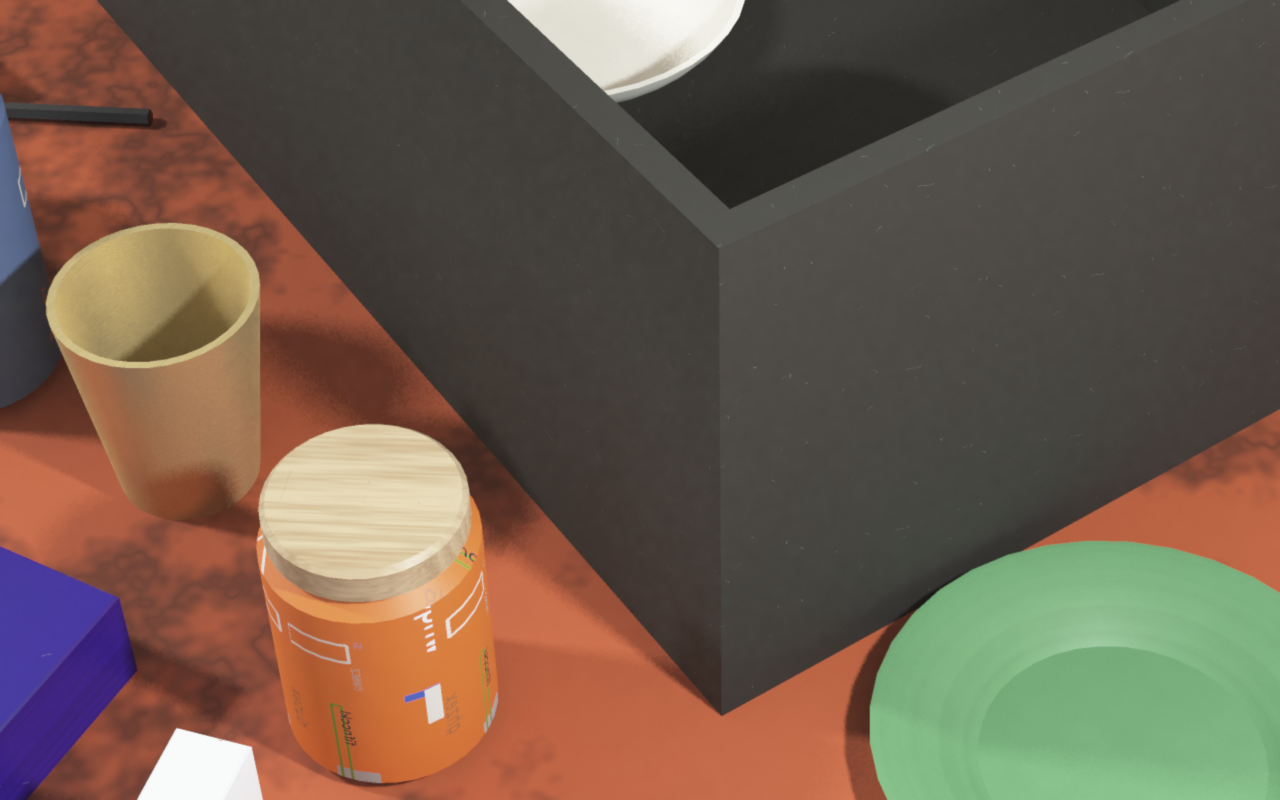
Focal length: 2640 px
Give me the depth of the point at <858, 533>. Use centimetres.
90.2 cm
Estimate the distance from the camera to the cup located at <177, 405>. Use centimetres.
94.1 cm
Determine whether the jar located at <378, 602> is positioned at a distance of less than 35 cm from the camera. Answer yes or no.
no
